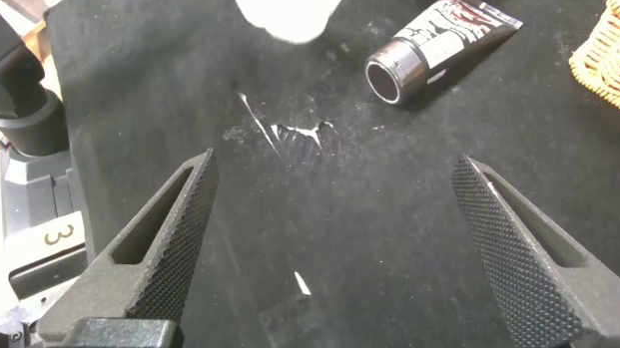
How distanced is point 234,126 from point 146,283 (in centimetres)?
28.6

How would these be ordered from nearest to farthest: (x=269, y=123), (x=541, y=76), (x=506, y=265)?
1. (x=506, y=265)
2. (x=541, y=76)
3. (x=269, y=123)

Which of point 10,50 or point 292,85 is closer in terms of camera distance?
point 292,85

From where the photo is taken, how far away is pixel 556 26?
268 millimetres

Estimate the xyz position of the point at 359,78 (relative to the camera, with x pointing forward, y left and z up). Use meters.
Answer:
(0.318, -0.049, 0.093)

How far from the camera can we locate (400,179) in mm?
266

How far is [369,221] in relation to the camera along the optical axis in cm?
26.1

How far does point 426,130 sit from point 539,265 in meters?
0.211

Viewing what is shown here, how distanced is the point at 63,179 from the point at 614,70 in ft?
2.043

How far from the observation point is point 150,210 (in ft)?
0.313

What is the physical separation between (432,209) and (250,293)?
164 mm

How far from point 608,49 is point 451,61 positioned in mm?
99

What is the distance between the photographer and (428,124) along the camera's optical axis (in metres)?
0.276

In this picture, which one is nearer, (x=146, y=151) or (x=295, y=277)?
(x=295, y=277)

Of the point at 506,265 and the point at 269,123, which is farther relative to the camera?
the point at 269,123

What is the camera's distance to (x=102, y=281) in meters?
0.075

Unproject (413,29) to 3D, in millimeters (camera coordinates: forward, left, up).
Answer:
(270, -86, 120)

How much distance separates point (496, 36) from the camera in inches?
10.78

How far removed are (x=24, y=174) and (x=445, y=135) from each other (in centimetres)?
55.6

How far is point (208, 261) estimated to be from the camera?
0.974 feet

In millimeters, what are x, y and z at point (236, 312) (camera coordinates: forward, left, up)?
(270, 62, -117)

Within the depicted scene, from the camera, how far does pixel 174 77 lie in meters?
0.408

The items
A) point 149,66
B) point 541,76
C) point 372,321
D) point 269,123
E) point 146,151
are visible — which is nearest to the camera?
point 372,321
